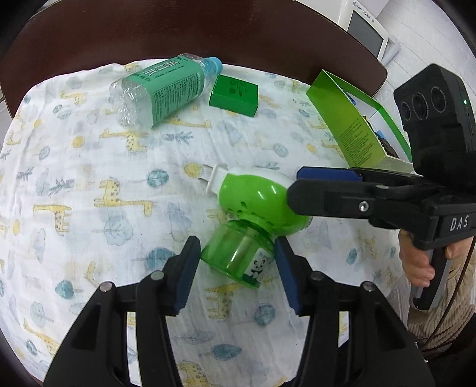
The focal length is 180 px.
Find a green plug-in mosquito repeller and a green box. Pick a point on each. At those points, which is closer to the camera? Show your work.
Green plug-in mosquito repeller: at (238, 249), depth ≈ 10.3 cm
Green box: at (232, 94), depth ≈ 19.8 cm
Depths: 10.3 < 19.8
Closer to the camera: green plug-in mosquito repeller
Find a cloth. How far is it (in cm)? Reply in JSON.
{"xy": [157, 214], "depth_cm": 13.4}
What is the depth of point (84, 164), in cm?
12.7
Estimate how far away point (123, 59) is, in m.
0.160
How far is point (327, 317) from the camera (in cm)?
5.0
